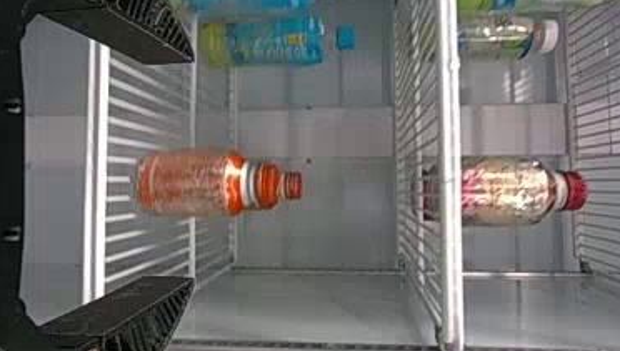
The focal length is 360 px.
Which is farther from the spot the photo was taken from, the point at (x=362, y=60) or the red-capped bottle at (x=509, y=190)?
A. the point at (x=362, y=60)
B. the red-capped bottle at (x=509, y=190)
A.

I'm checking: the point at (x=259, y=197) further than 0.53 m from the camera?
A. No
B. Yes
A.

